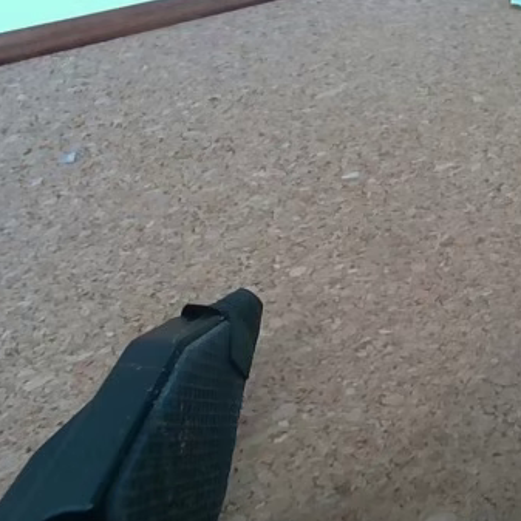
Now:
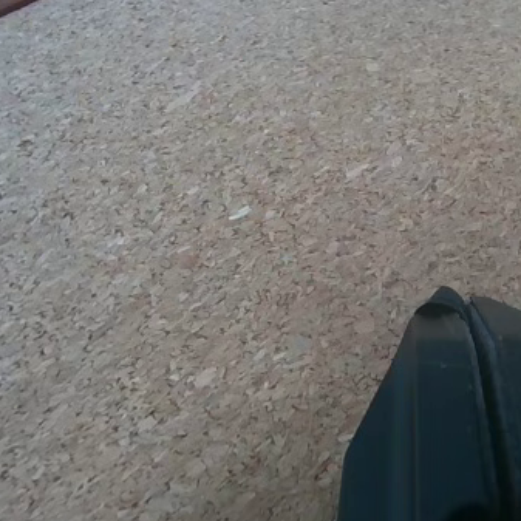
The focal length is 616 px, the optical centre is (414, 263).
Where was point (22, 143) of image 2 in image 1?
[211, 98]
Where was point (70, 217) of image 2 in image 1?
[232, 151]
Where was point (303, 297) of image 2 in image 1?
[380, 238]
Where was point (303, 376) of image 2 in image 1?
[366, 287]
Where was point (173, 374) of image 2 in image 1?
[276, 264]
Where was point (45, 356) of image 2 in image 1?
[195, 233]
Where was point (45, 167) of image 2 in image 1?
[223, 117]
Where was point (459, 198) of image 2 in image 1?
[516, 201]
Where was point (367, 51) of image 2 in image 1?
[477, 87]
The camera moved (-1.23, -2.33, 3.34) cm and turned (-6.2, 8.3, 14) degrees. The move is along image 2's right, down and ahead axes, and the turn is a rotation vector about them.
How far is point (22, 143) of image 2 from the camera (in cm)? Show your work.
Same point in image 1: (211, 98)
Lens distortion: too large to triangulate
Depth ≈ 13.8 cm
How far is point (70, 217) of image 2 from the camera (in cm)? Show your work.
Same point in image 1: (232, 151)
Lens distortion: small
With the camera's turn undone = (232, 151) rotated by (6.2, -8.3, -14) degrees = (92, 136)
Parallax in y = 136 - 217 = -81 px
Pixels from centre = 136 - 263 = -127 px
Depth = (focal length * move down - pixels from centre * move ahead) / parallax = (616 * (-2.33) - (-127) * 3.34) / (-81) = (-1435.28 - (-424.18)) / (-81) = -1011.1 / (-81) = 12.5 cm
